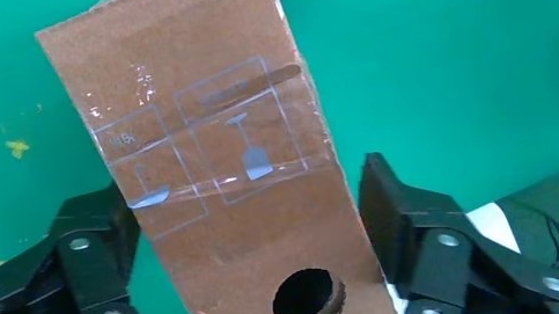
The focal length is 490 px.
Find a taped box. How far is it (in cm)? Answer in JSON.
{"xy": [179, 65], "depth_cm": 11.8}
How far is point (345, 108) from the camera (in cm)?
24.2
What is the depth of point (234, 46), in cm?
11.6
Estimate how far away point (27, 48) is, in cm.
21.3
